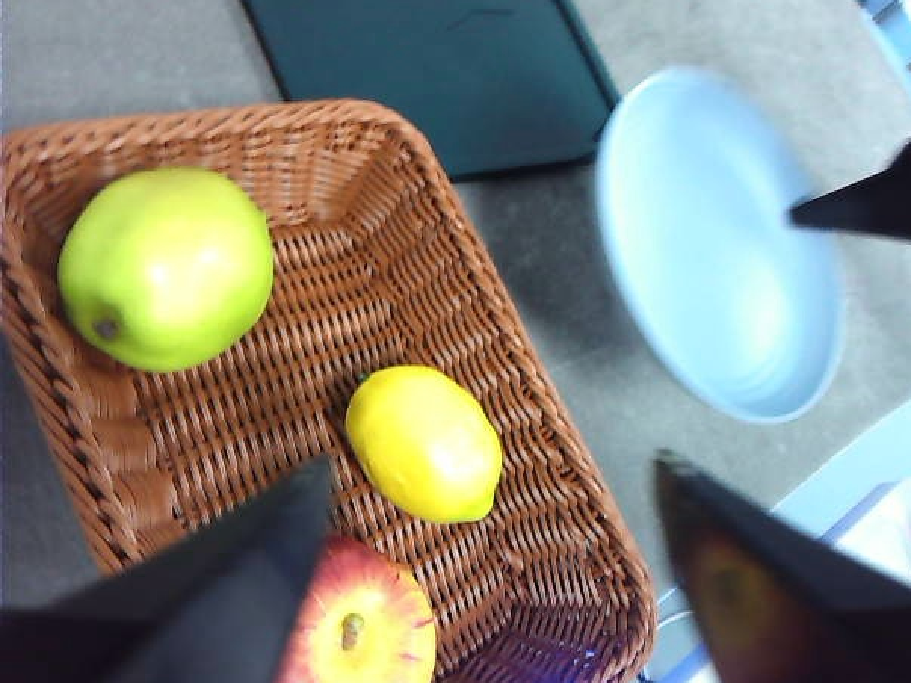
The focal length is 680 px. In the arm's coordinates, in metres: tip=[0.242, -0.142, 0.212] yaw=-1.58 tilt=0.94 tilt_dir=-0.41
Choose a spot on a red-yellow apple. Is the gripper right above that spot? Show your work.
Red-yellow apple: at (355, 632)
Going straight down, the gripper lands at: (270, 598)
Gap right in the picture ≈ 0.014 m
Gap up in the picture ≈ -0.018 m
Picture right, in the arm's axes = (cos(yaw), sin(yaw)) = (cos(-1.58), sin(-1.58)) = (-0.009, -1.000)
Picture up, in the arm's axes = (-sin(yaw), cos(yaw)) = (1.000, -0.009)
Move = gap right × picture right + gap up × picture up = 0.014 × (-0.009, -1.000) + (-0.018) × (1.000, -0.009) = (-0.018, -0.014) m
Goal = tip + move = (0.242, -0.142) + (-0.018, -0.014) = (0.224, -0.156) m
Length of the move = √((-0.018)² + (-0.014)²) = 0.023 m
Lined up (within 0.02 m)? 0.023 ≥ 0.02, so no
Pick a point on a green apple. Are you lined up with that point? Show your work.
Green apple: at (166, 268)
Going straight down, the gripper lands at: (270, 598)
Gap right in the picture ≈ -0.067 m
Gap up in the picture ≈ 0.097 m
Picture right, in the arm's axes = (cos(yaw), sin(yaw)) = (cos(-1.58), sin(-1.58)) = (-0.009, -1.000)
Picture up, in the arm's axes = (-sin(yaw), cos(yaw)) = (1.000, -0.009)
Move = gap right × picture right + gap up × picture up = -0.067 × (-0.009, -1.000) + 0.097 × (1.000, -0.009) = (0.098, 0.066) m
Goal = tip + move = (0.242, -0.142) + (0.098, 0.066) = (0.340, -0.076) m
Length of the move = √(0.098² + 0.066²) = 0.118 m
Lined up (within 0.02 m)? 0.118 ≥ 0.02, so no
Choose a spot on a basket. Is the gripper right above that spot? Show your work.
Basket: at (499, 367)
Going straight down, the gripper lands at: (270, 598)
Gap right in the picture ≈ 0.082 m
Gap up in the picture ≈ 0.103 m
Picture right, in the arm's axes = (cos(yaw), sin(yaw)) = (cos(-1.58), sin(-1.58)) = (-0.009, -1.000)
Picture up, in the arm's axes = (-sin(yaw), cos(yaw)) = (1.000, -0.009)
Move = gap right × picture right + gap up × picture up = 0.082 × (-0.009, -1.000) + 0.103 × (1.000, -0.009) = (0.102, -0.083) m
Goal = tip + move = (0.242, -0.142) + (0.102, -0.083) = (0.344, -0.225) m
Length of the move = √(0.102² + (-0.083)²) = 0.132 m
Lined up (within 0.02 m)? 0.132 ≥ 0.02, so no
